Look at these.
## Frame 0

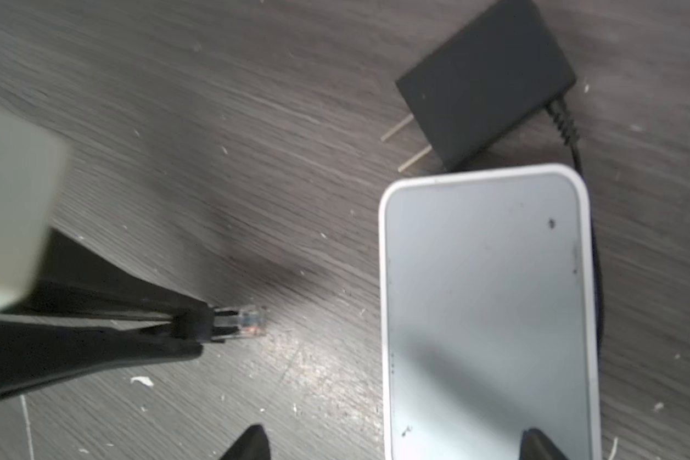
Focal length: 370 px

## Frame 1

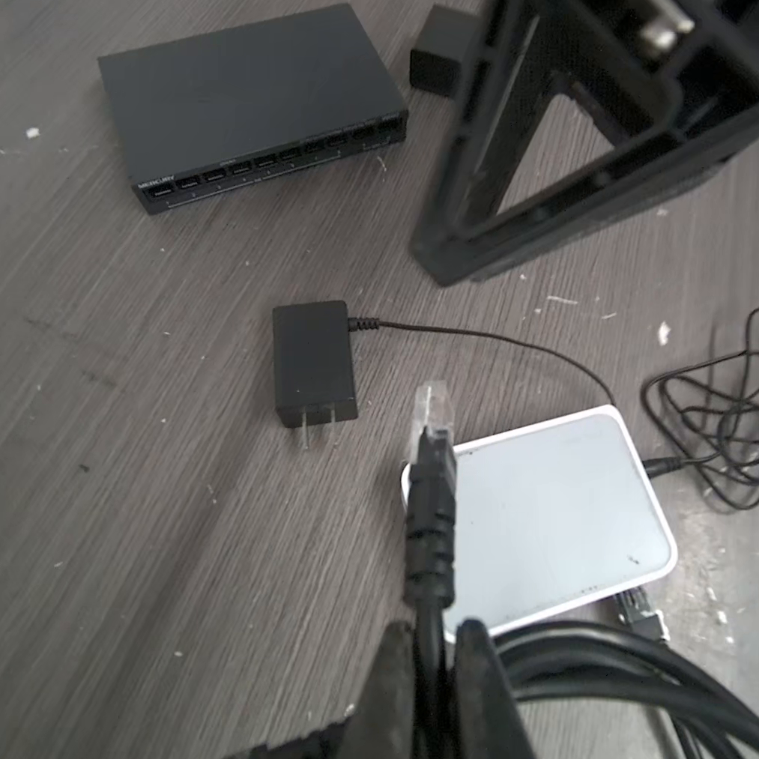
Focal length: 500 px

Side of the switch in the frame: left.
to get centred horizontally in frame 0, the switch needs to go left.
